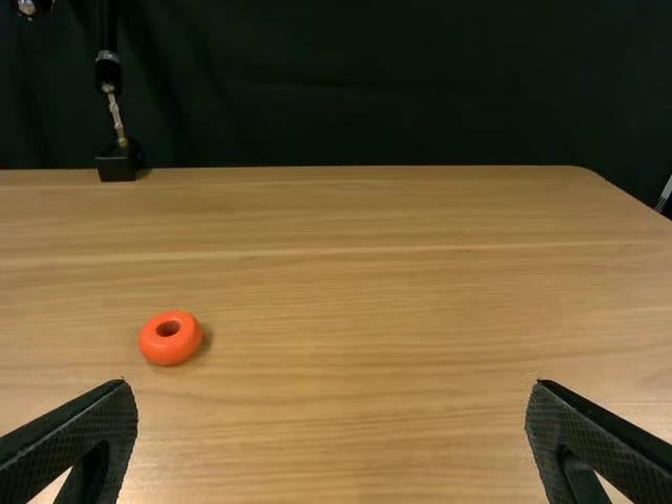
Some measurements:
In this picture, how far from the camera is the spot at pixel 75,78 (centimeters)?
Roughly 62.6 cm.
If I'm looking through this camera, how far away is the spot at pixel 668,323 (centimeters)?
Roughly 34.4 cm.
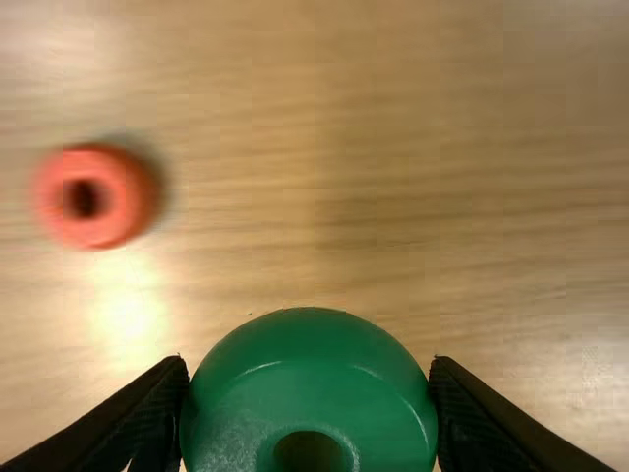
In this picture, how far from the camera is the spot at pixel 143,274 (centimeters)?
Roughly 17.7 cm.
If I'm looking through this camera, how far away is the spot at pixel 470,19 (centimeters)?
Roughly 16.3 cm.
